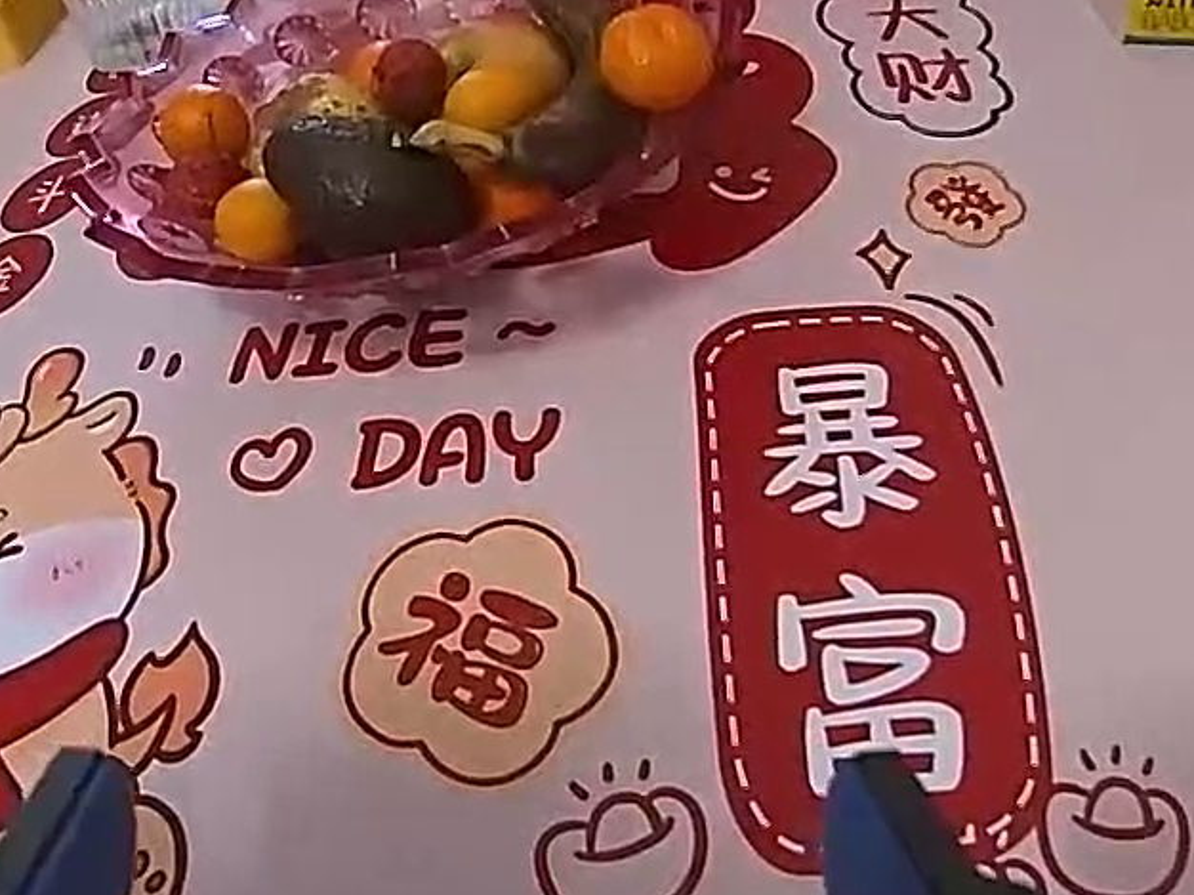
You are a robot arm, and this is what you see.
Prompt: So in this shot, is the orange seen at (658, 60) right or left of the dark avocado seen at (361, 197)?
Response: right

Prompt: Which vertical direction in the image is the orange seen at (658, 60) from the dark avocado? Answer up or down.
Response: up

